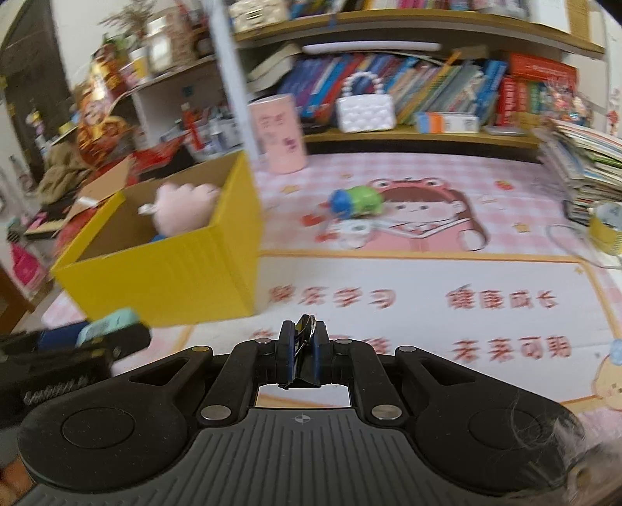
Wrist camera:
does pixel 175,72 exceed 50 centimetres in distance from the camera
Answer yes or no.
Answer: Yes.
Between pixel 539,163 and pixel 526,256, which is further from where the shot was taken?
Answer: Pixel 539,163.
Please report the distance between the lens and pixel 347,24.
Answer: 50.8 centimetres.
Camera-to-pixel 304,273 range?
Answer: 34.4 centimetres.
What is the distance between the camera and pixel 336,272?
Answer: 33.4 centimetres.
Depth reading at pixel 70,296?
Answer: 27.8 centimetres.
